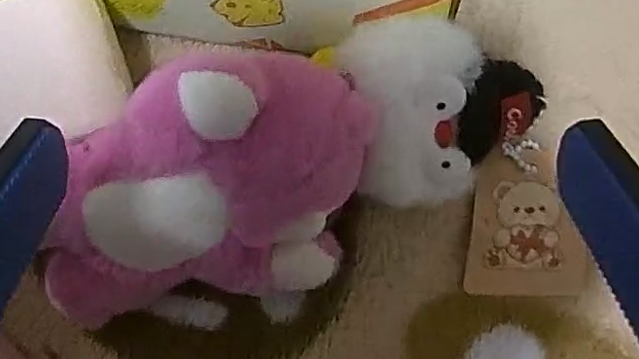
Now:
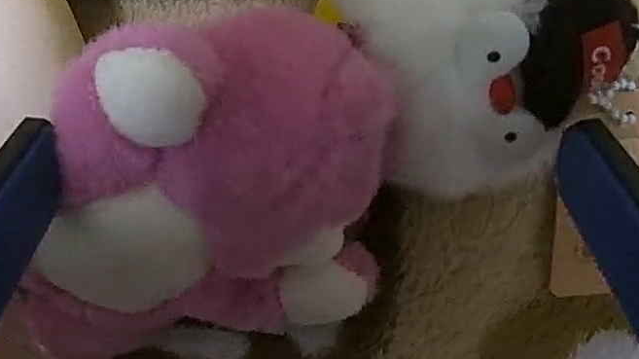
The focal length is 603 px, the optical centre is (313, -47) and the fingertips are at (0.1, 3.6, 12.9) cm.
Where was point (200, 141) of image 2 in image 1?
[247, 139]
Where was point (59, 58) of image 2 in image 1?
[116, 71]
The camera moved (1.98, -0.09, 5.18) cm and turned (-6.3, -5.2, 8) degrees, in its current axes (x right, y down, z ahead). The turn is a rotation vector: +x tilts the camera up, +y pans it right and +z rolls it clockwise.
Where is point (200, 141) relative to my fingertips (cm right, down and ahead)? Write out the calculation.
Same point in image 1: (247, 139)
Lens distortion: small
Corrected for the turn = (247, 139) rotated by (6.3, 5.2, -8) degrees = (324, 71)
Disparity in x = 324 - 200 = 124 px
Pixels from centre = 324 - 313 = 11 px
Depth = (focal length * move right - pixels from centre * move ahead) / disparity = (603 * 1.98 - 11 * 5.18) / 124 = (1193.94 - 56.98) / 124 = 1136.96 / 124 = 9.2 cm
Right of the camera ~ -1.8 cm
Down from the camera ~ 3.0 cm
Offset = (right, down, depth) - fingertips = (-1.8, 3.0, 9.2) - (0.1, 3.6, 12.9) = (-1.9, -0.6, -3.7) cm
Would the fingertips close on that exact spot? maybe
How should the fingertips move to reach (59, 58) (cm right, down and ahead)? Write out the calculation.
Same point in image 1: (116, 71)
Lens distortion: large, but it mostly cancels out here
Corrected for the turn = (116, 71) rotated by (6.3, 5.2, -8) degrees = (191, 23)
Disparity in x = 191 - 59 = 132 px
Pixels from centre = 191 - 313 = -122 px
Depth = (focal length * move right - pixels from centre * move ahead) / disparity = (603 * 1.98 - (-122) * 5.18) / 132 = (1193.94 - (-631.96)) / 132 = 1825.9 / 132 = 13.8 cm
Right of the camera ~ -6.3 cm
Down from the camera ~ 2.6 cm
Offset = (right, down, depth) - fingertips = (-6.3, 2.6, 13.8) - (0.1, 3.6, 12.9) = (-6.4, -1.0, 0.9) cm
Would the fingertips close on that exact spot? no
